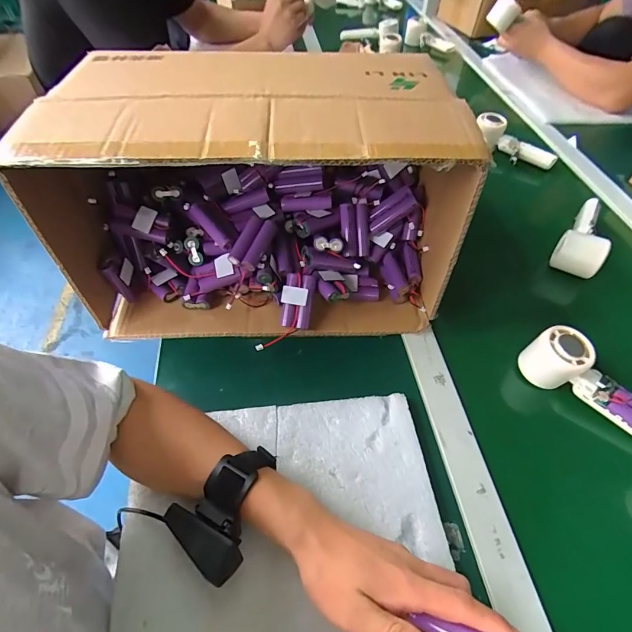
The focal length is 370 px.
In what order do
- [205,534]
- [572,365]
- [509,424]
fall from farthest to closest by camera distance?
[509,424], [572,365], [205,534]

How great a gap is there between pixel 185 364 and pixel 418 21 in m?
1.253

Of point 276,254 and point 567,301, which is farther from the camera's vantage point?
point 567,301

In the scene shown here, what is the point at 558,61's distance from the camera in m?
0.946

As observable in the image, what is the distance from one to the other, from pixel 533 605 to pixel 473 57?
55.03 inches

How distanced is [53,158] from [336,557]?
0.361 metres

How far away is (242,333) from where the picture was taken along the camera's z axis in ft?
1.525

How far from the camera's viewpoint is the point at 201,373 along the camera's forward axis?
438 mm

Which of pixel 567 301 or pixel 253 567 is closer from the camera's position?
pixel 253 567

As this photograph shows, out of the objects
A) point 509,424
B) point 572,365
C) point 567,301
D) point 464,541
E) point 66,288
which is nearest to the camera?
point 464,541

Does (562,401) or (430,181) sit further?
(430,181)

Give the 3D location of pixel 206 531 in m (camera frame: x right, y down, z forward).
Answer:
(-0.086, 0.171, 0.286)

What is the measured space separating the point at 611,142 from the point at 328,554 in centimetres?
106.1

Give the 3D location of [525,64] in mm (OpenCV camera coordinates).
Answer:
(562, -670, 1044)

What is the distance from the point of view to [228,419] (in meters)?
0.385

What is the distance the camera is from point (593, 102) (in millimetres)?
890

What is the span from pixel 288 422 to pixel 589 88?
1059 mm

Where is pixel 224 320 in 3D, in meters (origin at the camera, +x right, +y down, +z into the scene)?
(-0.114, 0.008, 0.471)

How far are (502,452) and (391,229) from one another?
12.71 inches

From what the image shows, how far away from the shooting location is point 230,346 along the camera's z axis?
0.461m

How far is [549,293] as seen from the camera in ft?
1.874

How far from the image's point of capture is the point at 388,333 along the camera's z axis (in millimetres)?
471

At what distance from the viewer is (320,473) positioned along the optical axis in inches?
13.81
